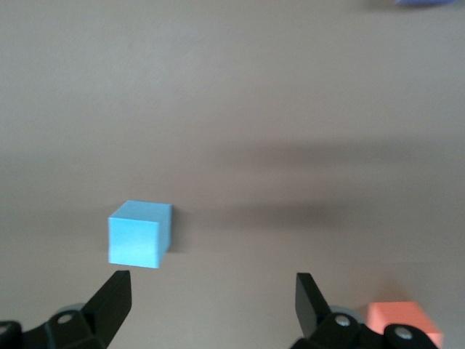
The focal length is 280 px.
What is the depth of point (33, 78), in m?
0.346
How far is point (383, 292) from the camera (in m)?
0.404
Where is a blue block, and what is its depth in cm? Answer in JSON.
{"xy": [139, 225], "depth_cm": 32.6}
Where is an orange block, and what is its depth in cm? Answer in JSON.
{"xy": [386, 313], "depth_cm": 38.7}
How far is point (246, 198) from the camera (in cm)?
37.5
